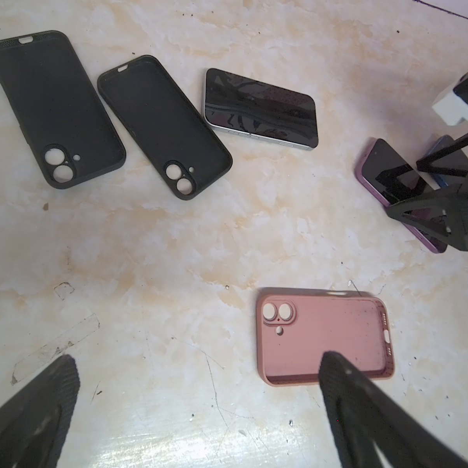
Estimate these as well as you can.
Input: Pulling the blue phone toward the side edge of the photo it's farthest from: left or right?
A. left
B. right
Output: A. left
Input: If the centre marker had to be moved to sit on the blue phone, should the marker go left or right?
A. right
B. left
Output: A. right
